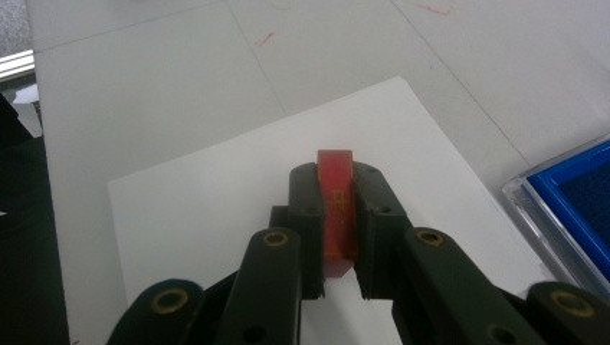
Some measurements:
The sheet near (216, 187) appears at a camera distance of 134 millimeters.
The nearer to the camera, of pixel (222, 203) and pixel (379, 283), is pixel (379, 283).
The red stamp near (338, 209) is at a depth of 92 millimeters.
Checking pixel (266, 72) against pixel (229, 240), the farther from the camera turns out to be pixel (266, 72).
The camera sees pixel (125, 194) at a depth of 132 millimeters.
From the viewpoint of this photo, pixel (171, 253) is 122 millimeters away.
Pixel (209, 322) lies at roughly 60 millimeters from the camera.
